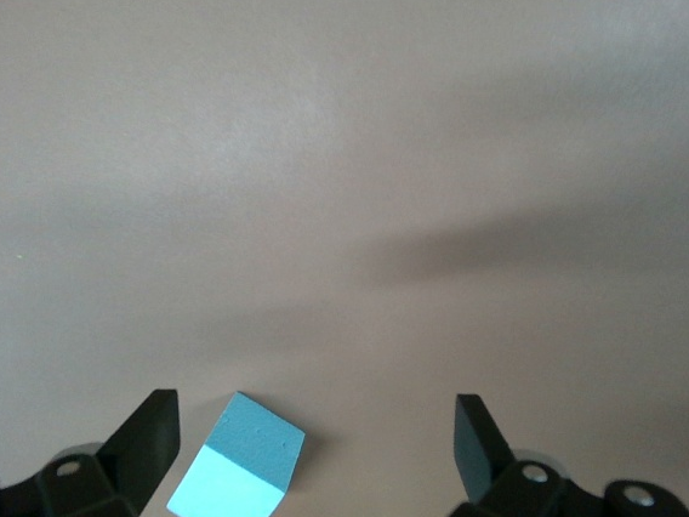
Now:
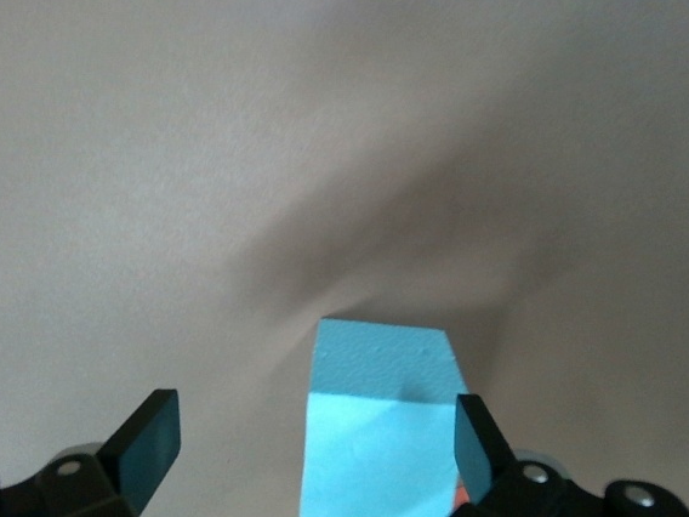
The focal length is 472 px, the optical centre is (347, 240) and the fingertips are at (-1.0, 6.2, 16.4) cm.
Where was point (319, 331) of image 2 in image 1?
[231, 402]
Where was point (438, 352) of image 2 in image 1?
[291, 448]
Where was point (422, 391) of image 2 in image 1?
[265, 471]
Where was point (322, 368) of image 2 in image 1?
[219, 430]
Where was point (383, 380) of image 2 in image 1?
[248, 454]
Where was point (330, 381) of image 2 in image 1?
[218, 442]
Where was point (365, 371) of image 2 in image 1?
[242, 444]
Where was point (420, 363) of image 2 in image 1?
[275, 451]
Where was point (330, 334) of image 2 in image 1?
[236, 407]
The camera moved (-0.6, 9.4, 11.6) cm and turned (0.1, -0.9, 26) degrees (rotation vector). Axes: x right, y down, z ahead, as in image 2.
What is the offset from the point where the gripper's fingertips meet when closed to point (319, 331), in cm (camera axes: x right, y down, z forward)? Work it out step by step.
In image 1: (231, 402)
Lens distortion: small
Corrected for the turn = (231, 402) rotated by (-0.1, 0.9, -26) degrees = (321, 435)
Parallax in y = 435 − 331 = 104 px
Pixels from centre = 435 − 240 = 195 px
Depth = (focal length × move down − pixels from centre × move ahead) ÷ parallax = (472 × 9.4 − 195 × 11.6) ÷ 104 = (4436.8 − 2262) ÷ 104 = 2174.8 ÷ 104 = 20.9 cm
Right of the camera = (x − centre x) × depth ÷ focal length = (319 − 347) × 20.9 ÷ 472 = -1.2 cm
Down from the camera = (y − centre y) × depth ÷ focal length = (331 − 240) × 20.9 ÷ 472 = 4.0 cm
From the fingertips = (right, down, depth) − fingertips = (-1.2, 4.0, 20.9) − (-1.0, 6.2, 16.4) = (-0.2, -2.2, 4.5) cm
Between the fingers? no
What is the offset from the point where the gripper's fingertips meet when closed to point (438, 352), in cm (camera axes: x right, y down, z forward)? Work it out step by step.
In image 1: (291, 448)
Lens distortion: small
Corrected for the turn = (291, 448) rotated by (-0.1, 0.9, -26) degrees = (395, 451)
Parallax in y = 451 − 352 = 99 px
Pixels from centre = 451 − 240 = 211 px
Depth = (focal length × move down − pixels from centre × move ahead) ÷ parallax = (472 × 9.4 − 211 × 11.6) ÷ 99 = (4436.8 − 2447.6) ÷ 99 = 1989.2 ÷ 99 = 20.1 cm
Right of the camera = (x − centre x) × depth ÷ focal length = (438 − 347) × 20.1 ÷ 472 = 3.9 cm
Down from the camera = (y − centre y) × depth ÷ focal length = (352 − 240) × 20.1 ÷ 472 = 4.8 cm
From the fingertips = (right, down, depth) − fingertips = (3.9, 4.8, 20.1) − (-1.0, 6.2, 16.4) = (4.9, -1.4, 3.7) cm
Between the fingers? no
